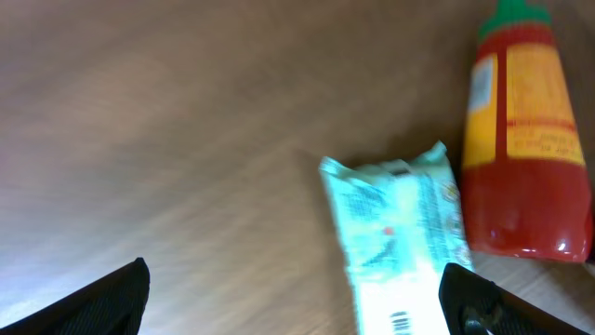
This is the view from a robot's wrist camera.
- How much approach distance remains between the fingertips and the mint-green packet at pixel (393, 198)?
- The mint-green packet at pixel (393, 198): 4 inches.
- The mint-green packet at pixel (393, 198) right of the gripper? (yes/no)
- yes
